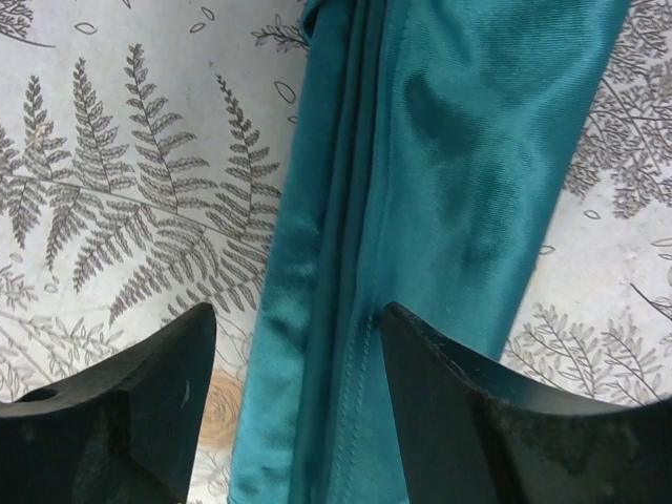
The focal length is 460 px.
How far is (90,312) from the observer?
170 millimetres

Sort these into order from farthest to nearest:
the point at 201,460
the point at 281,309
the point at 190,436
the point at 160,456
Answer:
the point at 201,460 > the point at 281,309 > the point at 190,436 > the point at 160,456

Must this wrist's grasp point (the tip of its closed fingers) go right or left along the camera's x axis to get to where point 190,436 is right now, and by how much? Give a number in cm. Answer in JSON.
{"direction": "left", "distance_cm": 2.5}

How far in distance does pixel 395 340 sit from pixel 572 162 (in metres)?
0.089

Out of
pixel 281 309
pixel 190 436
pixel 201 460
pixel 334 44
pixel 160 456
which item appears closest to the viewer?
pixel 160 456

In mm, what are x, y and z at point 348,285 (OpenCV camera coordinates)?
(4, 12, 162)

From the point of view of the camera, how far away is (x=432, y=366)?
0.093 m

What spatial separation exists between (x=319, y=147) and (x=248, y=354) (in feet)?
0.279

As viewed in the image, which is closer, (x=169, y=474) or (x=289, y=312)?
(x=169, y=474)

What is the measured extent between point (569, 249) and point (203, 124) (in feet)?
0.446

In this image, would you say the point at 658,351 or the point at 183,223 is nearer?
the point at 183,223

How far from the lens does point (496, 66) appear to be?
0.146 meters

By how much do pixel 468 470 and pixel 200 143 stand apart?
0.415 ft

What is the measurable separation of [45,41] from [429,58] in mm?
124

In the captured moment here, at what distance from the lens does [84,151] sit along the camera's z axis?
5.96 inches

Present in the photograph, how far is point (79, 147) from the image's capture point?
0.495 feet

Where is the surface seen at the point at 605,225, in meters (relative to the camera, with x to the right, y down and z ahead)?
(0.094, -0.009, 0.166)

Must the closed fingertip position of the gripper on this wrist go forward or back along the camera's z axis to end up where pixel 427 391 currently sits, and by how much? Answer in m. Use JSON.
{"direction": "back", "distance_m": 0.052}

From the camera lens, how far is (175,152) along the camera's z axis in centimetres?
15.3

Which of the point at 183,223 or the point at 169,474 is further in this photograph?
the point at 183,223

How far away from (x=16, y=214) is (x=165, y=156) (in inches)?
2.43

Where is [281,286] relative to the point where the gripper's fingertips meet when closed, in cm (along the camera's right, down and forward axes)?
(-0.7, -0.7, 1.7)

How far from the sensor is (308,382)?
6.84 inches

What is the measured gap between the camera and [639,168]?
0.160 metres

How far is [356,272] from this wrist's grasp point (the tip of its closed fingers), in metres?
0.026

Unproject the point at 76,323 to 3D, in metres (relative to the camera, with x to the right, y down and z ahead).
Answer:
(-0.103, 0.029, 0.172)

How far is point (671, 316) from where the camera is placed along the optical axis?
0.585 ft
